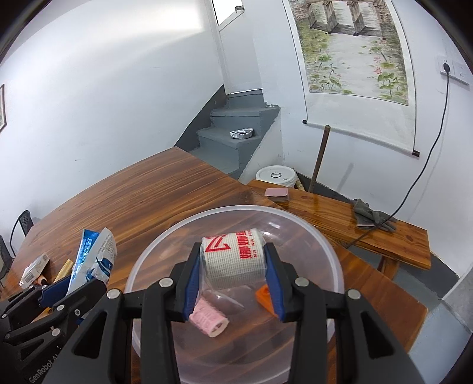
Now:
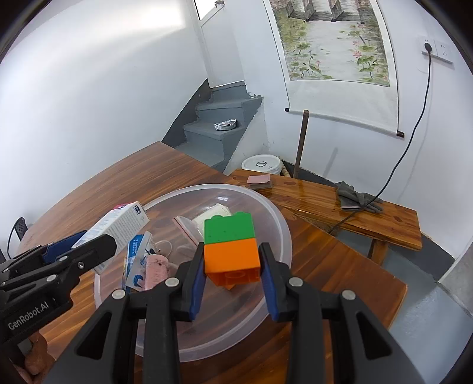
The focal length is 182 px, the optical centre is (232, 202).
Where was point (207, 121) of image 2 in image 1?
[222, 128]
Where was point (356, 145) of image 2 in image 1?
[372, 162]
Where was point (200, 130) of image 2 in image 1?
[215, 137]
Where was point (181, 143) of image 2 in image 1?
[194, 148]
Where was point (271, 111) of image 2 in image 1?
[288, 122]
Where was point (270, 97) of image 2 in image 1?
[288, 108]
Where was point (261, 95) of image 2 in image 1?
[279, 105]
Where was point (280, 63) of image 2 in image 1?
[300, 74]
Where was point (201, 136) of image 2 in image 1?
[215, 142]
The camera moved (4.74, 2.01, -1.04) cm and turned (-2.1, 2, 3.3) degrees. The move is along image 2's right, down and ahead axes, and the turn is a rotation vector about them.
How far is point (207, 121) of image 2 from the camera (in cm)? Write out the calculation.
Match in image 1: (222, 128)
Lens distortion: too large to triangulate
Estimated depth ≈ 178.9 cm
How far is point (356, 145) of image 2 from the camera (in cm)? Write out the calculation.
Match in image 1: (372, 162)
Lens distortion: too large to triangulate
Estimated depth ≈ 79.7 cm
